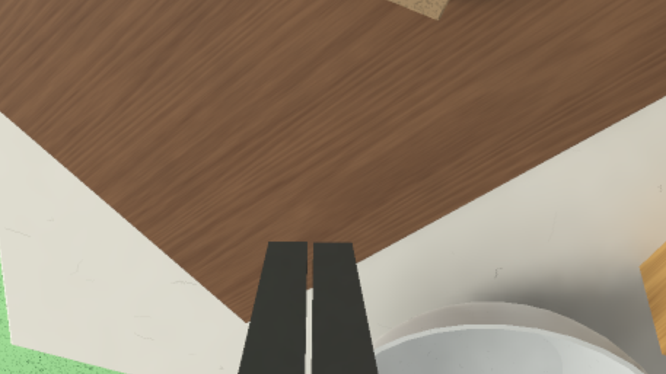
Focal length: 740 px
Which has the lower depth value, pixel x=232, y=69 or pixel x=388, y=309? Answer in JSON. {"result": "pixel x=232, y=69"}
Range to the bowl at pixel x=512, y=371? I need it in millimeters. Answer in JSON. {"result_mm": 432}
Pixel x=177, y=24 is less than 420 mm from camera, true? Answer in JSON. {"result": true}
